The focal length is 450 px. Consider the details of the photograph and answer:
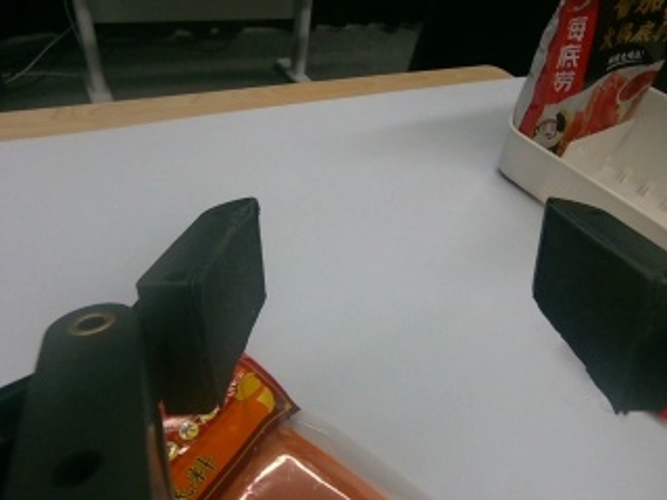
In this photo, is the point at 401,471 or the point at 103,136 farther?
the point at 103,136

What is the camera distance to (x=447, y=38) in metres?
1.419

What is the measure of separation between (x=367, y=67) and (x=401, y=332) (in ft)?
6.867

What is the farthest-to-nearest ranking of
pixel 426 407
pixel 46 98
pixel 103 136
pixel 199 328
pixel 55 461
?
pixel 46 98 > pixel 103 136 > pixel 426 407 > pixel 199 328 > pixel 55 461

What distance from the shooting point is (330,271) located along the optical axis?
1.003ft

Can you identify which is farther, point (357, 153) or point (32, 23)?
point (32, 23)

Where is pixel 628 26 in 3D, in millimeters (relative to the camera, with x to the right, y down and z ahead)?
(236, -179, 339)

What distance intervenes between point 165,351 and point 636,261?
0.074m

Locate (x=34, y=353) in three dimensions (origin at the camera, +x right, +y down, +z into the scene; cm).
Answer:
(-14.8, 5.1, 23.7)

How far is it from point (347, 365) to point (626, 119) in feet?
1.181

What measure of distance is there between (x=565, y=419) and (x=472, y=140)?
1.008ft

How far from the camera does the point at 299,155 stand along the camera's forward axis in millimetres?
399

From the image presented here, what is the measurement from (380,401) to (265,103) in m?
0.349

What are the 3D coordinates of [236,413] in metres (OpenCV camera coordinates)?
(-0.045, 0.077, 0.216)

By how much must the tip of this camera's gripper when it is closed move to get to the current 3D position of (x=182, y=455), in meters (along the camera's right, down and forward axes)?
(-0.079, 0.093, 0.094)

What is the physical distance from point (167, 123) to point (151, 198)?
10.2cm

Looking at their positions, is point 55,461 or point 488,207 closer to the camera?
point 55,461

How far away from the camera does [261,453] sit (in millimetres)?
200

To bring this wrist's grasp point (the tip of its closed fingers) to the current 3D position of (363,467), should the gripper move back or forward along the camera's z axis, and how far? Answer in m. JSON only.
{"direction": "forward", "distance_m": 0.111}

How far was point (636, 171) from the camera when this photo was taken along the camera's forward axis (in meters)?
0.427

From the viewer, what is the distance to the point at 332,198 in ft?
1.187

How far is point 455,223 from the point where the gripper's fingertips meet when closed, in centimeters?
27.0

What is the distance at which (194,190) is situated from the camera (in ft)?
1.126

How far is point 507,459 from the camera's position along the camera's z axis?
22.9 cm

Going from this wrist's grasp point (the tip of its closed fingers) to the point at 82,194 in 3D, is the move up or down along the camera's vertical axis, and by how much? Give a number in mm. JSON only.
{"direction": "up", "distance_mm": 33}

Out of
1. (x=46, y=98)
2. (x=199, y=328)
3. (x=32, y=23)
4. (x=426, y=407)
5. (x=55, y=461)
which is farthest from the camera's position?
(x=32, y=23)

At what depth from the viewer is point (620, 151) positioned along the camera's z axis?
43.2cm
